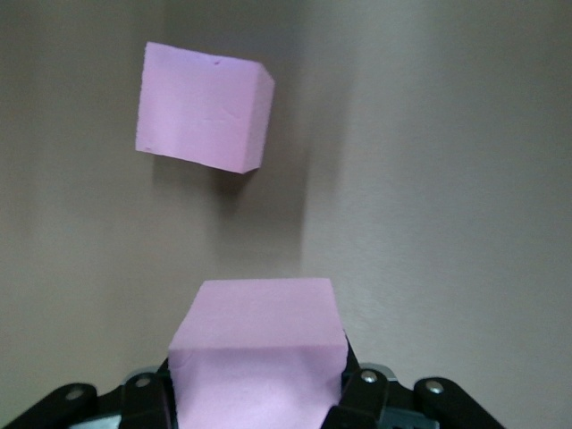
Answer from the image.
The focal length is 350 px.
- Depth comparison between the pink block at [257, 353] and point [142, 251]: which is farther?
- Point [142, 251]
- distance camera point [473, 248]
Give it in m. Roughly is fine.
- 0.25 metres
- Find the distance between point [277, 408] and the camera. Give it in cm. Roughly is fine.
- 11 centimetres
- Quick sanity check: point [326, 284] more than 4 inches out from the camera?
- Yes
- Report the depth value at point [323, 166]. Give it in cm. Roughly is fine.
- 25 centimetres
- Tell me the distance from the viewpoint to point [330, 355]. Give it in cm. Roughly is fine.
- 11 centimetres
